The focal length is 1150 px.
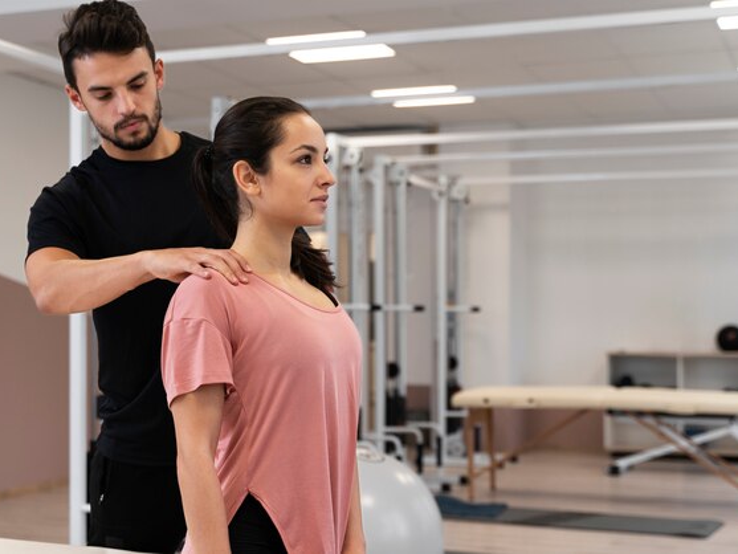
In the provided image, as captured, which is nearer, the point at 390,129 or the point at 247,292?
the point at 247,292

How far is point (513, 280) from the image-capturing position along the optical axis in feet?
27.2

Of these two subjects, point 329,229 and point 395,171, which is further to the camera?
point 395,171

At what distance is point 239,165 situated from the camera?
1378 mm

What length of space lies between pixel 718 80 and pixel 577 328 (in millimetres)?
4605

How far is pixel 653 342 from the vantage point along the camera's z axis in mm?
8264

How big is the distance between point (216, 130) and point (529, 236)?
7373 millimetres

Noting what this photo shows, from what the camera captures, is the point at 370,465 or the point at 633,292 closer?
the point at 370,465

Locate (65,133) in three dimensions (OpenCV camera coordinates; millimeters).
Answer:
(-1813, -859, 6882)

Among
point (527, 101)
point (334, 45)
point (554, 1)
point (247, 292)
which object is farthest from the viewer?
point (527, 101)

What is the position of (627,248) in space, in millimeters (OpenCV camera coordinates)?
(1876, -207, 8373)

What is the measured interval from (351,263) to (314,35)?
1165 millimetres

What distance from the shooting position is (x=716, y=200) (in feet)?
26.6

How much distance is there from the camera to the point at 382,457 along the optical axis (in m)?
3.91

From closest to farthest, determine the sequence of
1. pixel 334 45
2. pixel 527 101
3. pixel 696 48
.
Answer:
pixel 334 45 < pixel 696 48 < pixel 527 101

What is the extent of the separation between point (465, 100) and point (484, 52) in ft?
3.36

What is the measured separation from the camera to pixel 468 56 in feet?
19.8

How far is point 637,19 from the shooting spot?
3227mm

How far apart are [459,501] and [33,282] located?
476 cm

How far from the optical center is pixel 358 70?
636cm

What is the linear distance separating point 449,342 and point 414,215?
1264 millimetres

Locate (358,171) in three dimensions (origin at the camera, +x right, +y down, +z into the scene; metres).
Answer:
(-0.05, -0.53, 5.85)

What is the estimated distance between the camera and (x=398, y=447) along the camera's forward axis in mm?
6149
